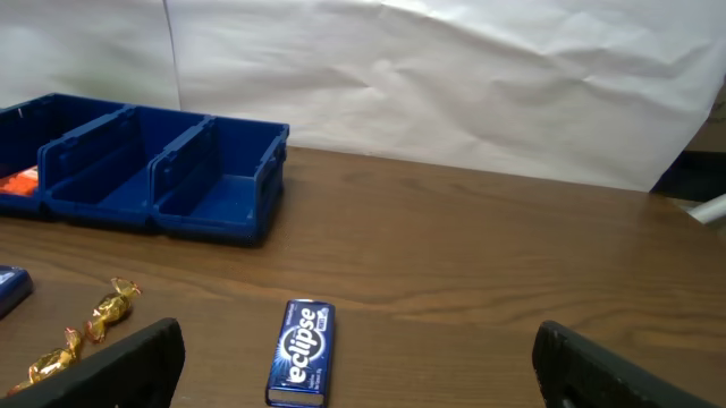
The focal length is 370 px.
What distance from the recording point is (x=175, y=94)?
1.857 feet

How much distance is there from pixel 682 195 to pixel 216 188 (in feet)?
2.984

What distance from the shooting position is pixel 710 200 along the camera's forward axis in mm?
774

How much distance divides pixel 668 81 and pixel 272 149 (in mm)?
584

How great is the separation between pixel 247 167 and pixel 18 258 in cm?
24.5

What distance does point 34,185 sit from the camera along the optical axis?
37.0 cm

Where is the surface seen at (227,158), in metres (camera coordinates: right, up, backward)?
(-0.173, 0.064, -0.482)

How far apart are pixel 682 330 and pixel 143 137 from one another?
0.633m

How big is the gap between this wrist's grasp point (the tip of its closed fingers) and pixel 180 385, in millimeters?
46

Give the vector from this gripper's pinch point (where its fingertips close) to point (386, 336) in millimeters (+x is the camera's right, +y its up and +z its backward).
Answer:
(21, -75, -206)

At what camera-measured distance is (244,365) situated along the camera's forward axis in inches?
10.43

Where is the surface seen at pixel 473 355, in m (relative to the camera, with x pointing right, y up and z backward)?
(0.091, -0.120, -0.300)

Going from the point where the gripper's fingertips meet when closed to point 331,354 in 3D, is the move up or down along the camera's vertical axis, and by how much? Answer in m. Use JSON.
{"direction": "down", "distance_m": 0.072}

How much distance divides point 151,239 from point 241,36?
312 millimetres

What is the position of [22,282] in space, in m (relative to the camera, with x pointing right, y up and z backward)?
(-0.260, -0.058, -0.284)

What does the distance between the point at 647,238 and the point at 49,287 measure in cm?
68.2

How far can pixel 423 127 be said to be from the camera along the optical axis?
0.582 metres

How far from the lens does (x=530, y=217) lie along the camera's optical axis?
51.4 cm

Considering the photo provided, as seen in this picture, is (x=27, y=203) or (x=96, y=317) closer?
(x=96, y=317)

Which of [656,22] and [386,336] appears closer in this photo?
[386,336]

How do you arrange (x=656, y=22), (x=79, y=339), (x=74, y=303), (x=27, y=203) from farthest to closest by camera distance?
1. (x=656, y=22)
2. (x=27, y=203)
3. (x=74, y=303)
4. (x=79, y=339)

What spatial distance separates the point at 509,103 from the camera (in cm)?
56.5

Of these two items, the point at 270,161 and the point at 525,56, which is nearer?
the point at 270,161

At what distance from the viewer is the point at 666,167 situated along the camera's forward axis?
620 mm

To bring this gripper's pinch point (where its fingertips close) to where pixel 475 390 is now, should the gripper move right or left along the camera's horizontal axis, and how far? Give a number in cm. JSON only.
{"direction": "right", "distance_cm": 8.5}

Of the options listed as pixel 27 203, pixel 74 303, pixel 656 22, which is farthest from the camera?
pixel 656 22

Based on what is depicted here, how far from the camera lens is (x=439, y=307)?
34.1 cm
